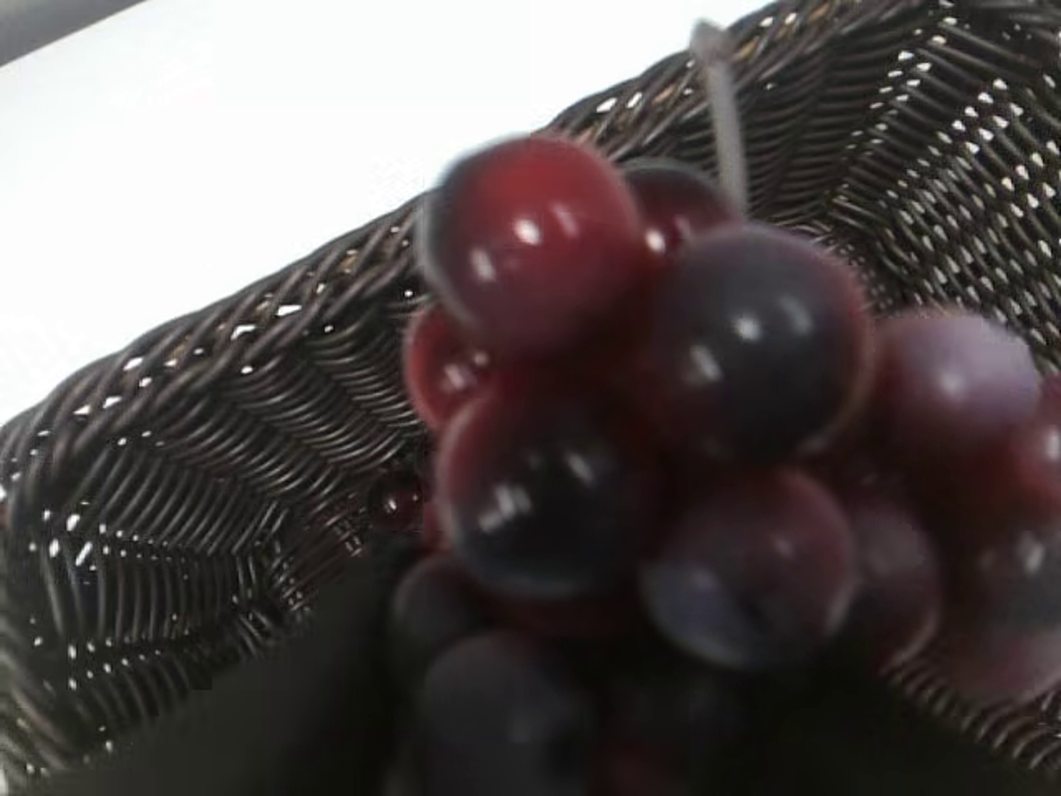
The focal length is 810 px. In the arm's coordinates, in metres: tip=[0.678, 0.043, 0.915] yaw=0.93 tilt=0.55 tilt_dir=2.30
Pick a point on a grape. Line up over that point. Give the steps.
Grape: at (663, 431)
Spot straight below the gripper: (546, 585)
Error right in the image: about 0.006 m
Error up in the image: about 0.020 m
Image right, in the arm's axes = (cos(yaw), sin(yaw)) = (cos(0.93), sin(0.93)) = (0.598, 0.802)
Image up, in the arm's axes = (-sin(yaw), cos(yaw)) = (-0.802, 0.598)
Move = error right * image right + error up * image up = 0.006 * (0.598, 0.802) + 0.020 * (-0.802, 0.598) = (-0.012, 0.017) m
Target = tip + move = (0.678, 0.043) + (-0.012, 0.017) = (0.666, 0.060) m
Length of the move = sqrt((-0.012)^2 + 0.017^2) = 0.021 m
Lined up before the move (within 0.02 m)? 0.021 >= 0.02, so no
